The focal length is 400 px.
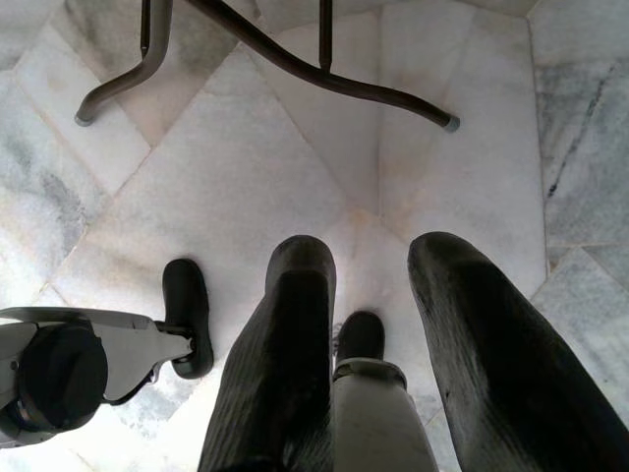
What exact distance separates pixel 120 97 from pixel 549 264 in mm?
773

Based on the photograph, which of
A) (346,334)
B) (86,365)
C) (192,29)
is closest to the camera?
(86,365)

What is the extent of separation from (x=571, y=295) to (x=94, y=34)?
921 millimetres

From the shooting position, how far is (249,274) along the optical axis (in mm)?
661

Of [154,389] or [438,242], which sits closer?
[438,242]

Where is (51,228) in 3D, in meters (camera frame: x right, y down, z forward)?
(-0.467, -0.008, 0.699)

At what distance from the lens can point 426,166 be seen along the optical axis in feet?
2.123

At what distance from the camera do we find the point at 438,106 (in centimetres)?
65.1

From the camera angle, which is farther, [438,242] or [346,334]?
[346,334]

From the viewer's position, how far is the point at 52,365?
316mm

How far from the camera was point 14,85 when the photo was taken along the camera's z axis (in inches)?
28.42

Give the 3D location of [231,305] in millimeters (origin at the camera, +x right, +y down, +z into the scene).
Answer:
(-140, 120, 662)

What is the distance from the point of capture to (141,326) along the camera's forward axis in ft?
1.523

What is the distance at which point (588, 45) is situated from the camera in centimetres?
63.9

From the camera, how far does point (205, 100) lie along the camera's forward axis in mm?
679

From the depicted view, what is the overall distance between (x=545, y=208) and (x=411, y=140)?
0.240m

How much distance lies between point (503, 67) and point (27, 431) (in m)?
0.759

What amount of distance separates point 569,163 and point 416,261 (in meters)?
0.664

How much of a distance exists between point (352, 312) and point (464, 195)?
0.859ft

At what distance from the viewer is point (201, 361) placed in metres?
0.630

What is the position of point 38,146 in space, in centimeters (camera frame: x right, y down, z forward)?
(-49.7, -15.7, 71.0)

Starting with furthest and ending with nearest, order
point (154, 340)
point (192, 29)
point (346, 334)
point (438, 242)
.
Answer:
point (192, 29) → point (346, 334) → point (154, 340) → point (438, 242)

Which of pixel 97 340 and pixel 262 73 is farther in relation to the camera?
pixel 262 73
